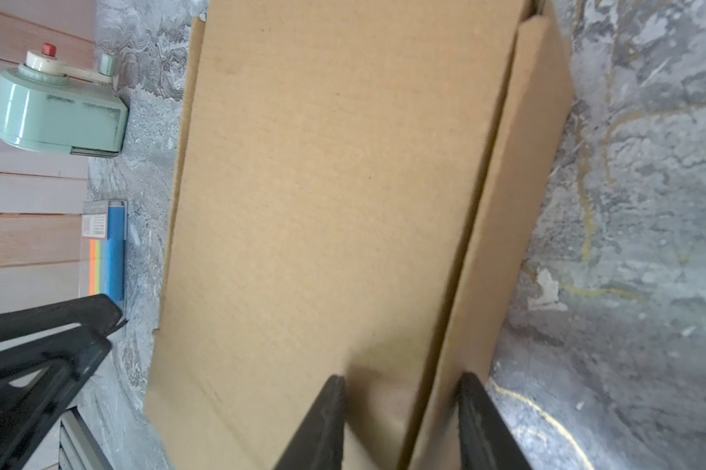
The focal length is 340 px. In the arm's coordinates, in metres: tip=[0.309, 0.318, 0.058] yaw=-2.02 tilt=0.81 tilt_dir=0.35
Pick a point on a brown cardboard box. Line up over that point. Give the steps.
Brown cardboard box: pixel (375, 109)
Going straight down, the gripper lands at: (396, 392)
Offset right in the picture ≈ -0.001 m
Offset up in the picture ≈ 0.073 m
Picture right, in the arm's axes = (cos(yaw), sin(yaw)) = (cos(-2.02), sin(-2.02)) = (-0.434, -0.901)
Picture up, in the arm's axes = (-sin(yaw), cos(yaw)) = (0.901, -0.434)
Move = offset right × picture right + offset up × picture up = -0.001 × (-0.434, -0.901) + 0.073 × (0.901, -0.434) = (0.066, -0.031) m
Target = tip + move = (0.309, 0.318) + (0.066, -0.031) = (0.375, 0.287) m
Length of the move = √(0.066² + (-0.031)²) = 0.073 m
Lined up before the move (within 0.02 m)? 0.073 ≥ 0.02, so no
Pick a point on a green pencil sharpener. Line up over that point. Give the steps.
Green pencil sharpener: pixel (61, 111)
Going straight down, the gripper lands at: (396, 392)
Offset right in the picture ≈ -0.387 m
Offset up in the picture ≈ 0.143 m
Picture right, in the arm's axes = (cos(yaw), sin(yaw)) = (cos(-2.02), sin(-2.02)) = (-0.434, -0.901)
Picture up, in the arm's axes = (-sin(yaw), cos(yaw)) = (0.901, -0.434)
Move = offset right × picture right + offset up × picture up = -0.387 × (-0.434, -0.901) + 0.143 × (0.901, -0.434) = (0.297, 0.287) m
Target = tip + move = (0.309, 0.318) + (0.297, 0.287) = (0.606, 0.605) m
Length of the move = √(0.297² + 0.287²) = 0.413 m
Lined up before the move (within 0.02 m)? 0.413 ≥ 0.02, so no
